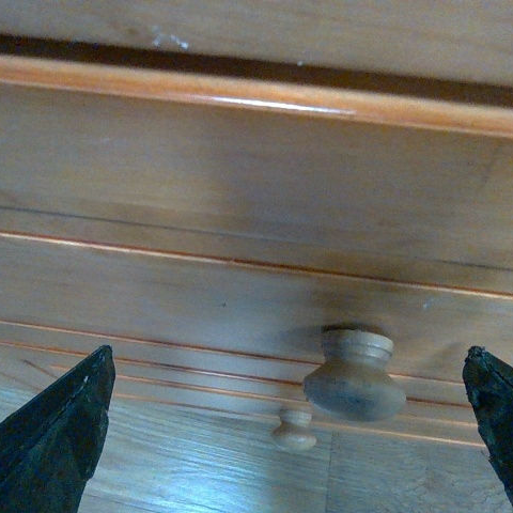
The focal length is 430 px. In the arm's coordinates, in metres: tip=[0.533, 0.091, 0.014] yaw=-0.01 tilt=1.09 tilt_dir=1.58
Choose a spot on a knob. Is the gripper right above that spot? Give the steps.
Knob: pixel (355, 374)
Going straight down, the gripper lands at: (260, 485)
Error right in the picture ≈ 0.018 m
Error up in the picture ≈ -0.004 m
Picture right, in the arm's axes = (cos(yaw), sin(yaw)) = (cos(-0.01), sin(-0.01)) = (1.000, -0.010)
Picture up, in the arm's axes = (-sin(yaw), cos(yaw)) = (0.010, 1.000)
Move = error right × picture right + error up × picture up = 0.018 × (1.000, -0.010) + (-0.004) × (0.010, 1.000) = (0.018, -0.004) m
Target = tip + move = (0.533, 0.091) + (0.018, -0.004) = (0.551, 0.087) m
Length of the move = √(0.018² + (-0.004)²) = 0.018 m
Lined up (within 0.02 m)? 0.018 < 0.02, so yes
